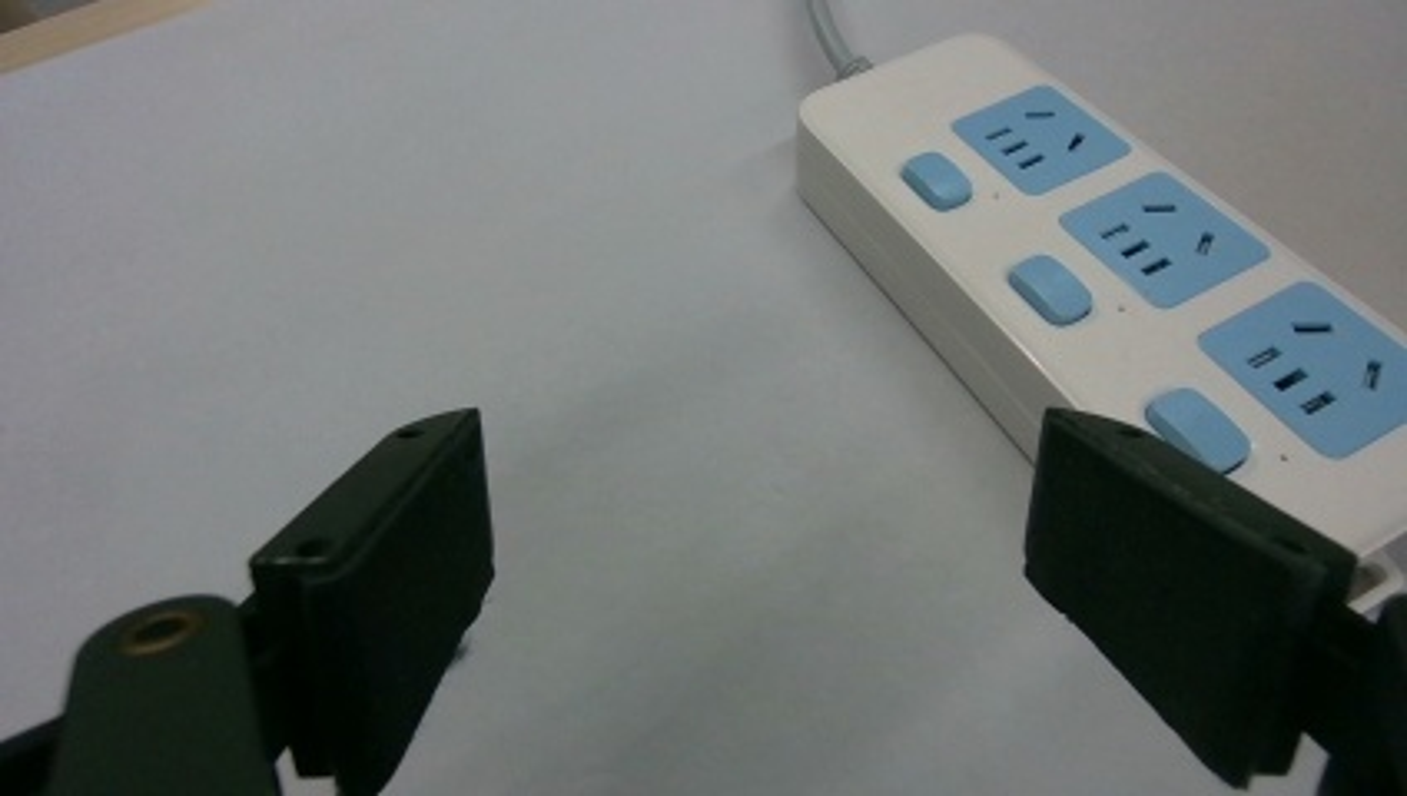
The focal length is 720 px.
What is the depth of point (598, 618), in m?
0.16
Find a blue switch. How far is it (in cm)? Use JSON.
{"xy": [1050, 290], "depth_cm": 16.2}
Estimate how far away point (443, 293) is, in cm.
21.5
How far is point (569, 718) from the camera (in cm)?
15.0
